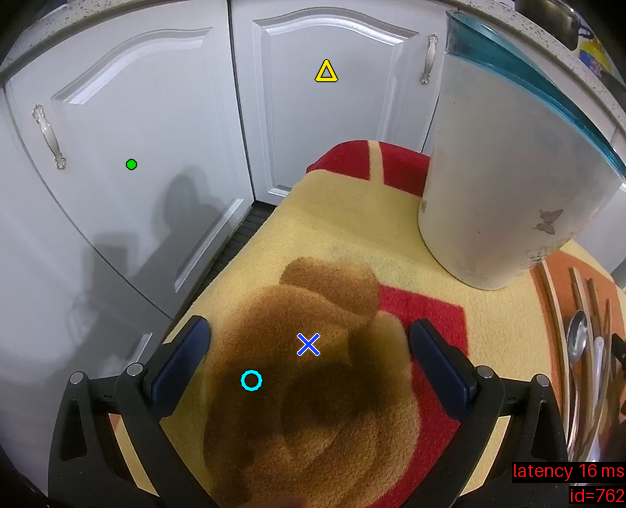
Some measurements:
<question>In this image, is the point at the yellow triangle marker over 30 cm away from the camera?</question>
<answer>yes</answer>
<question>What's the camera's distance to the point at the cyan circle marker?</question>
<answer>approx. 9.4 cm</answer>
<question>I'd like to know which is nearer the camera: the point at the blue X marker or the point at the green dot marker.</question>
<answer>the point at the blue X marker</answer>
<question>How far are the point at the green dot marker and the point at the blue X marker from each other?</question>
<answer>approx. 40.5 cm</answer>
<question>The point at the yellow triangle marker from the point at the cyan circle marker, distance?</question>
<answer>approx. 51.6 cm</answer>
